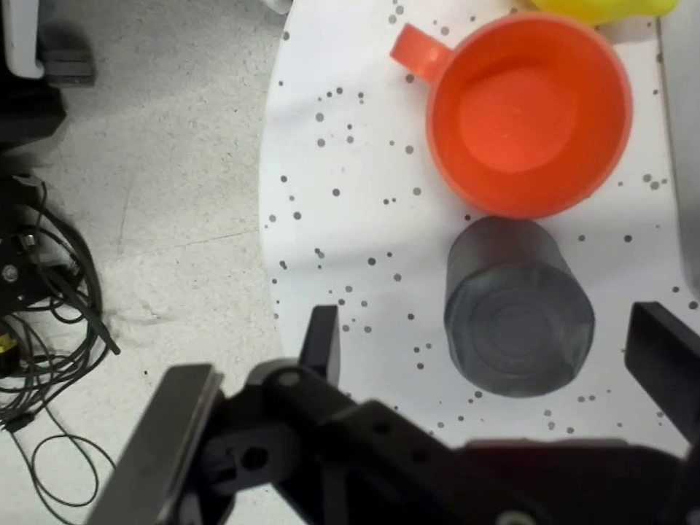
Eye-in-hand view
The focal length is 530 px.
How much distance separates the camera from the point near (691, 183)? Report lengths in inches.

About 7.0 inches

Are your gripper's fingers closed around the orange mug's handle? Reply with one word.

No

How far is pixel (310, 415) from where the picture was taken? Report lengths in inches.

About 3.9 inches

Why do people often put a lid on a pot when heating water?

A lid traps heat and steam, so the water boils faster.

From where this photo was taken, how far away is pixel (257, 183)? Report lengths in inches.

About 31.8 inches

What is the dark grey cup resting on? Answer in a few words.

A white speckled tabletop

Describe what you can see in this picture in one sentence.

An orange mug and a dark grey cup are on a white speckled table below your black gripper, with part of a yellow object at the top edge and black cables on the floor to the left.

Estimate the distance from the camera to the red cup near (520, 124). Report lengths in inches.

About 7.3 inches

